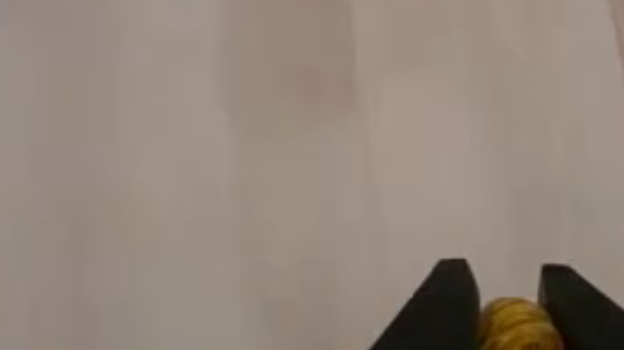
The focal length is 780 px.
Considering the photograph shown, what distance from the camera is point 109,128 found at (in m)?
0.29

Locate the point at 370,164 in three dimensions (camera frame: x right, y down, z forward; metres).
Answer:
(0.021, -0.004, 0.275)

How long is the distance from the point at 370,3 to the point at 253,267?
4.16 inches

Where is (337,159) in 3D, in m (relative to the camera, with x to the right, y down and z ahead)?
(0.010, -0.006, 0.277)

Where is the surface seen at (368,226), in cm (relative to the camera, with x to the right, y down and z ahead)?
(2.0, 1.8, 27.0)

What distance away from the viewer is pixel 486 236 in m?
0.26

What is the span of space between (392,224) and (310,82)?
0.06 m

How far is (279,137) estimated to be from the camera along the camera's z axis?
0.924 ft

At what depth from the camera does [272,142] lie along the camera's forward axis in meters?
0.28

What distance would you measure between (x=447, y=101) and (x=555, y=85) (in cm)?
4.0

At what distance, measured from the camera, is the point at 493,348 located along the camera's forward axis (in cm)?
8.7

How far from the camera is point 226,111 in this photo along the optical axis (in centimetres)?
28.6

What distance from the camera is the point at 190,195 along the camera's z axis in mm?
281

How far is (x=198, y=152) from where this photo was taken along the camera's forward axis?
284 mm

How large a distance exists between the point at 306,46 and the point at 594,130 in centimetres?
10.9

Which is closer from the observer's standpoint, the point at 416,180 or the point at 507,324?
the point at 507,324

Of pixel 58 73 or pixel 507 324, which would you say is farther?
pixel 58 73

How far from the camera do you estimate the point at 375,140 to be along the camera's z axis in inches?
10.90

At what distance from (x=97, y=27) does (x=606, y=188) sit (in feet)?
0.64

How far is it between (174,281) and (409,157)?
3.61 inches

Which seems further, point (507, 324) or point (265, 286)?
point (265, 286)
